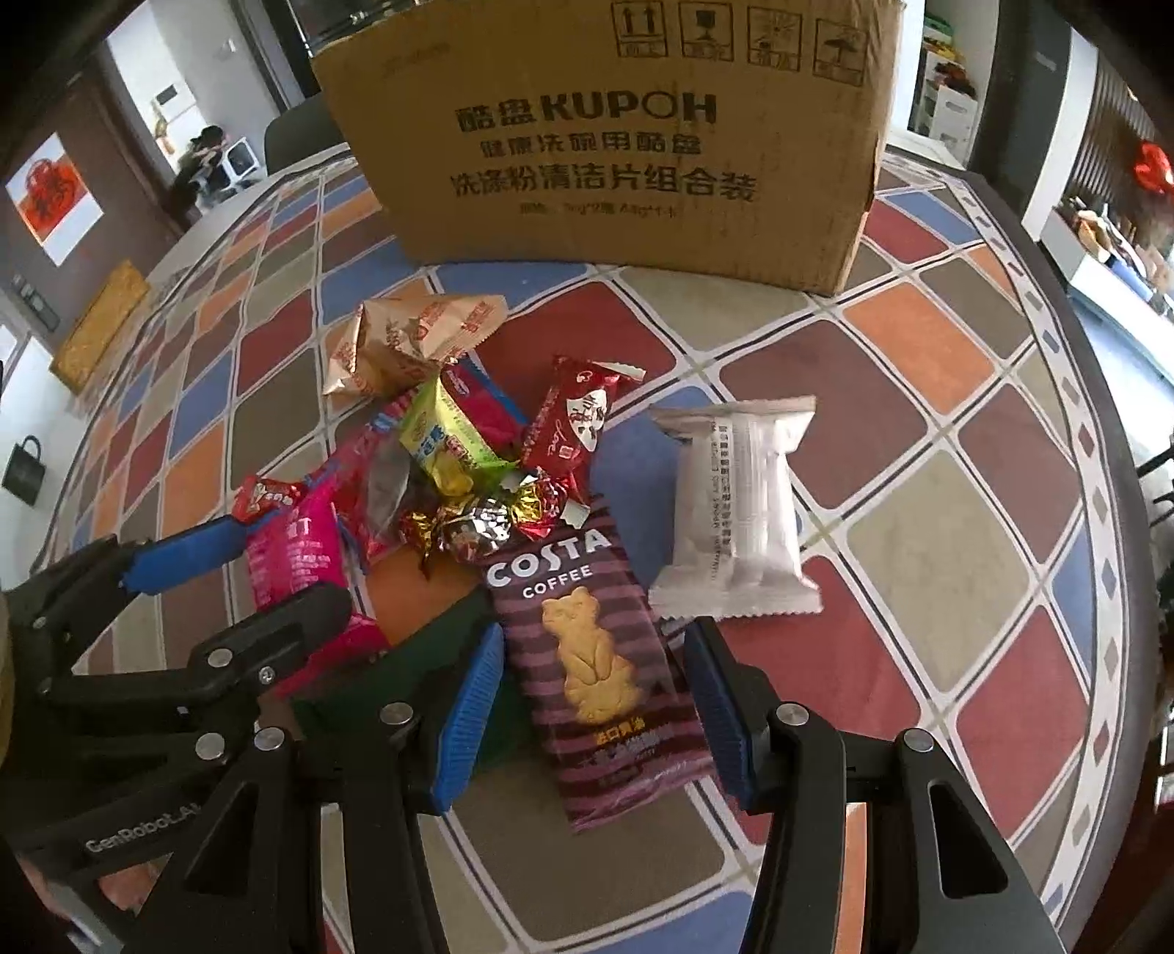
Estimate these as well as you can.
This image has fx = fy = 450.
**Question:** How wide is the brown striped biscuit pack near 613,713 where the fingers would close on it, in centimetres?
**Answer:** 3.8 centimetres

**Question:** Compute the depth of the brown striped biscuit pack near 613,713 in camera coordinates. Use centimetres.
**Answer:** 10.3 centimetres

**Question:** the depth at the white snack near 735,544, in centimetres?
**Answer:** 11.3 centimetres

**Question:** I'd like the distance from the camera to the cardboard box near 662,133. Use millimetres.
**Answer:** 122 millimetres

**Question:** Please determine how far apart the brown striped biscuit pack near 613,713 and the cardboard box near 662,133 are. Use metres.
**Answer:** 0.188 metres

